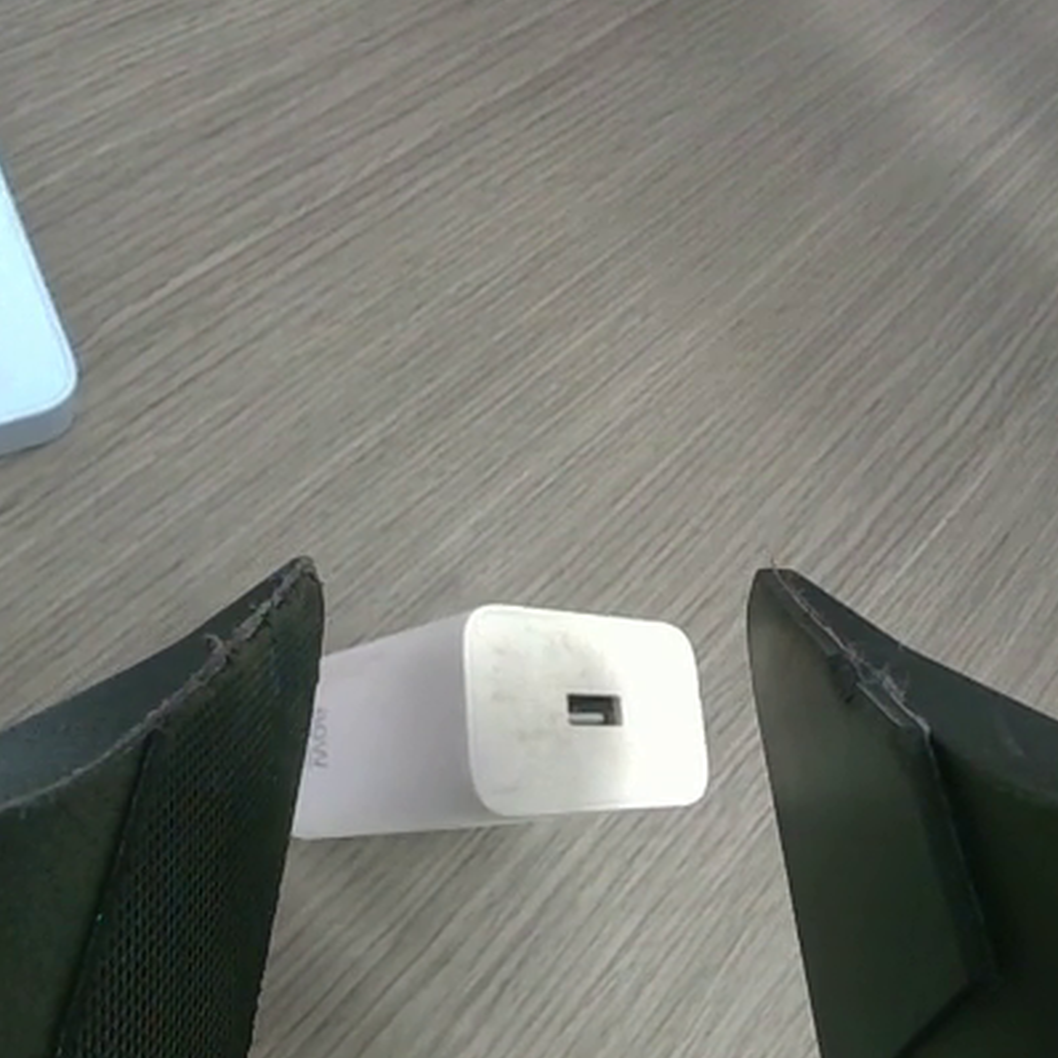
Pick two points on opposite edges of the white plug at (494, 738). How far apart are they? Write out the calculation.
Actual size ≈ 3.1 cm
Edges: (481, 607), (503, 821)
Size in pixels = √((503 - 481)² + (821 - 607)²) = 215 px
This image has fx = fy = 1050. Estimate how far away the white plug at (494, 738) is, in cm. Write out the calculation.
Distance = focal length · actual size / size in pixels = 1050 · 3.1 / 215 = 15.1 cm
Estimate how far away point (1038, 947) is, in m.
0.065
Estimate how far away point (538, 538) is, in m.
0.243
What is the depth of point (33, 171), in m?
0.229
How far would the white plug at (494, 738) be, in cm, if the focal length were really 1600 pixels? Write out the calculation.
Distance = focal length · actual size / size in pixels = 1600 · 3.1 / 215 = 23.1 cm
